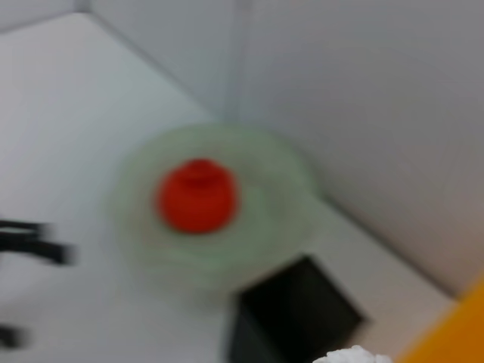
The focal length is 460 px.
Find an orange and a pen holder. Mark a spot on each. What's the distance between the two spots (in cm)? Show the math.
Orange: pixel (198, 193), depth ≈ 47.1 cm
Pen holder: pixel (295, 317), depth ≈ 40.5 cm
Offset across the image ≈ 14.1 cm
Depth offset = 47.1 − 40.5 = 6.6 cm
Straight-line distance = √(offset across the image² + depth offset²) = √(14.1² + 6.6²) = 15.6 cm
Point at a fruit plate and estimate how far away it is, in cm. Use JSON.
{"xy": [290, 170], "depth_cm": 52.7}
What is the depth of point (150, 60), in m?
0.711
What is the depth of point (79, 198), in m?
0.527
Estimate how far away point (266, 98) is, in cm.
55.0
